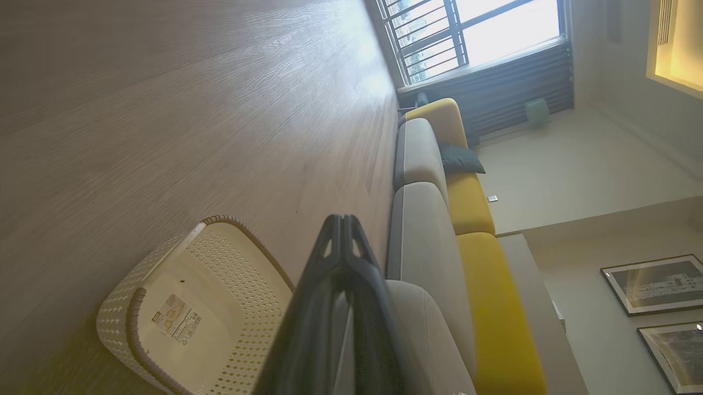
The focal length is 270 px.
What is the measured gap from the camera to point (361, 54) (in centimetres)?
225.6

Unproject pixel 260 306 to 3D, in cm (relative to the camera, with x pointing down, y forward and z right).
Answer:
(24.1, 55.6, -18.2)

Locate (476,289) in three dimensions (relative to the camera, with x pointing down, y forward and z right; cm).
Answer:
(62.3, 166.6, 80.2)

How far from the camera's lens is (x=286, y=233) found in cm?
80.8

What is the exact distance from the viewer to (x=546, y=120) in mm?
3161

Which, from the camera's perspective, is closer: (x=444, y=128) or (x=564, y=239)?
(x=564, y=239)

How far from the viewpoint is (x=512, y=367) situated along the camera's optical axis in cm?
127.8

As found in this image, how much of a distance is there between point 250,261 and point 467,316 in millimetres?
1255

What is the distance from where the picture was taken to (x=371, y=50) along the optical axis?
2706mm

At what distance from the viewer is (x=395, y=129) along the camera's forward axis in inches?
106.95

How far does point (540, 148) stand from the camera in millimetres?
2919

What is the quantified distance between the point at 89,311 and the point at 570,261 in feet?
9.318

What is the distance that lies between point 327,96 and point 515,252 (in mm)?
1846

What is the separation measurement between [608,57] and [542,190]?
157.7 centimetres

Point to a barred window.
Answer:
[467,33]

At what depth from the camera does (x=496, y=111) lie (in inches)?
131.55

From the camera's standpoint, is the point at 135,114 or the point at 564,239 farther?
the point at 564,239

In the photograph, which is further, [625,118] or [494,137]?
[494,137]
